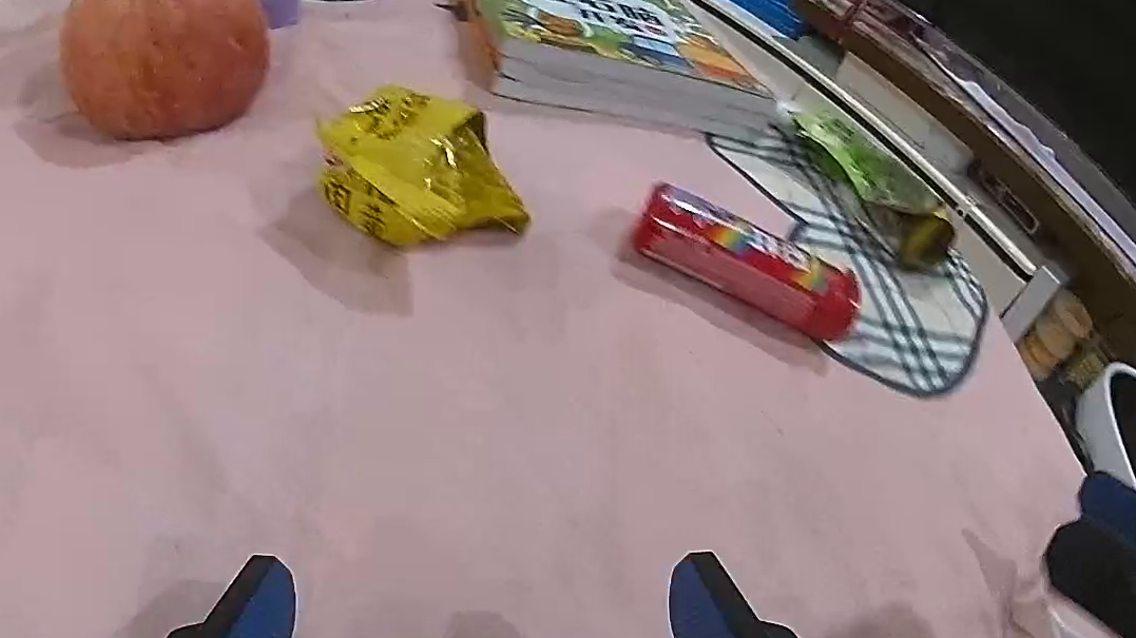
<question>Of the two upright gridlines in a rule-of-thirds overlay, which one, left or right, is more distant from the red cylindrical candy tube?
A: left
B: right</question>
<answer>A</answer>
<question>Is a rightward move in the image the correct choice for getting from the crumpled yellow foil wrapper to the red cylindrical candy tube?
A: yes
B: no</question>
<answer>A</answer>
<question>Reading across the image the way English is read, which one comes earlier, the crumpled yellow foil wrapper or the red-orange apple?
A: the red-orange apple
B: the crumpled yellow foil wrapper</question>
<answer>A</answer>
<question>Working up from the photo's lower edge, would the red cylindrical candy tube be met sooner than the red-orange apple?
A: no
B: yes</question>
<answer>B</answer>
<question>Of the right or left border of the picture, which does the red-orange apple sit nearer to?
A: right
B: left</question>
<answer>B</answer>
